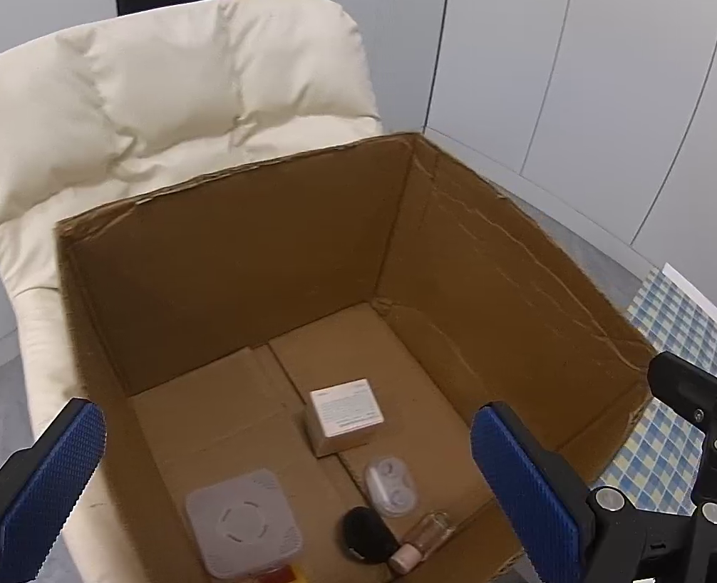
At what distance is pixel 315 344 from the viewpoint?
45.0 cm

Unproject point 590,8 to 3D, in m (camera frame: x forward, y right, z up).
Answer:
(0.953, 0.725, 0.804)

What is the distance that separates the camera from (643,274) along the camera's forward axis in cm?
127.1

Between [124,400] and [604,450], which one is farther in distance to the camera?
[124,400]

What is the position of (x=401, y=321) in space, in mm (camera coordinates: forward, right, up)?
(473, 47, -32)

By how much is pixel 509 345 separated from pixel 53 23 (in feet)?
2.621

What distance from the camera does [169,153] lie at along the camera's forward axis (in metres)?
0.449

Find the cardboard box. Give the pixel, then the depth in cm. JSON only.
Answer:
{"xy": [518, 290], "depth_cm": 33.0}

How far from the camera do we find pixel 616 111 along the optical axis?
1.086 meters

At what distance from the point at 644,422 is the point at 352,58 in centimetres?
54.6

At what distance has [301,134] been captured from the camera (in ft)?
1.682

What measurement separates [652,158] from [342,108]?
110.5 cm

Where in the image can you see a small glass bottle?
(422, 539)

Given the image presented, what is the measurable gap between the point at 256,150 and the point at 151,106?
0.483 ft

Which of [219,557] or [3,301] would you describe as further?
[3,301]

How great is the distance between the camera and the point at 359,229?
1.302 feet

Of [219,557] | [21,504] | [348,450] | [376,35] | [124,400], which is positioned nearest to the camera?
[21,504]

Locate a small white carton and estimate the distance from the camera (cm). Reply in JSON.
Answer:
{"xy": [347, 415], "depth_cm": 34.5}

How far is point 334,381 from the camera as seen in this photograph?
16.75 inches

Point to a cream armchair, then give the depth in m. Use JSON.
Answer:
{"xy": [162, 119], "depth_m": 0.419}

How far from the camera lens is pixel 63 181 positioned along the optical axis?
1.145 ft
